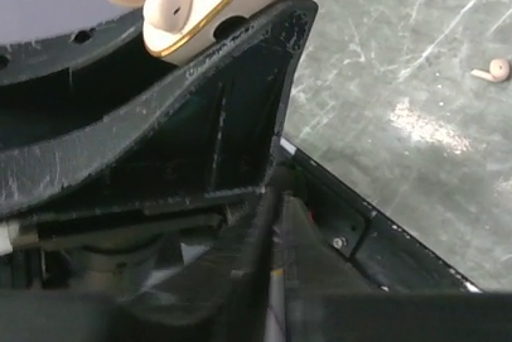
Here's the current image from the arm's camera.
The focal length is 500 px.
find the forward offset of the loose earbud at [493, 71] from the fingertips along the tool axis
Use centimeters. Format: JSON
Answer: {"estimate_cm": 21.8}
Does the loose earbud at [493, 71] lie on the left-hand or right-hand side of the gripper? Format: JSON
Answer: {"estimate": "right"}
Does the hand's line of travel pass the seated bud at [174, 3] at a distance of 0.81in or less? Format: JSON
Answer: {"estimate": false}
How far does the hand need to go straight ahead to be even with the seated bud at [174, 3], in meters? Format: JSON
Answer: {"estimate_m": 0.051}
